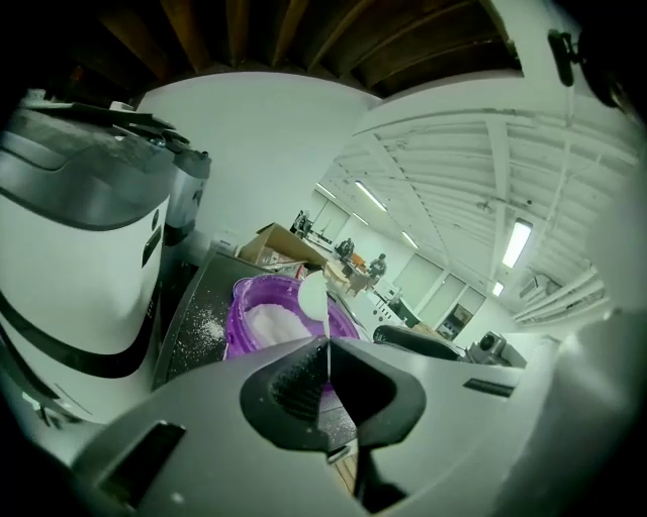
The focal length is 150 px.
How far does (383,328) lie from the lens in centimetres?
15.6

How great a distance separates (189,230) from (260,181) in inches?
28.73

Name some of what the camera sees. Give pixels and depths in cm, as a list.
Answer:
- thin white plastic spoon (313, 295): 13.4 cm

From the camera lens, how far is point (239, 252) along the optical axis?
1.11 m

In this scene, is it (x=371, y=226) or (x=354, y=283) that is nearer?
(x=354, y=283)

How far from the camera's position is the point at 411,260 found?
529.4 cm

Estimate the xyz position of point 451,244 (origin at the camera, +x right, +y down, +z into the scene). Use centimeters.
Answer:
(311.1, -39.6, 316.9)

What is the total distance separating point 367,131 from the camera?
155.3cm

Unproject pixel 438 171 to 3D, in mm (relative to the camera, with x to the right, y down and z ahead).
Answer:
(1542, -1233, 1645)

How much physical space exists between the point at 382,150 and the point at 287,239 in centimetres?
222.5

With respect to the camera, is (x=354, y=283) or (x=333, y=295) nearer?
(x=333, y=295)

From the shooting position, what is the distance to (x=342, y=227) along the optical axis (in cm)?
547.8

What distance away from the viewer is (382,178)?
2856mm

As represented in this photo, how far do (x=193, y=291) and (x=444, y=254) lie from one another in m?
5.49

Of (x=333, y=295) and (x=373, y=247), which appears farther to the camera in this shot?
(x=373, y=247)

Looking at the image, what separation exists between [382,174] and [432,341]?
331.4 cm

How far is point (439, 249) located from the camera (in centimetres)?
405.9

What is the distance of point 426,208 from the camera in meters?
2.75
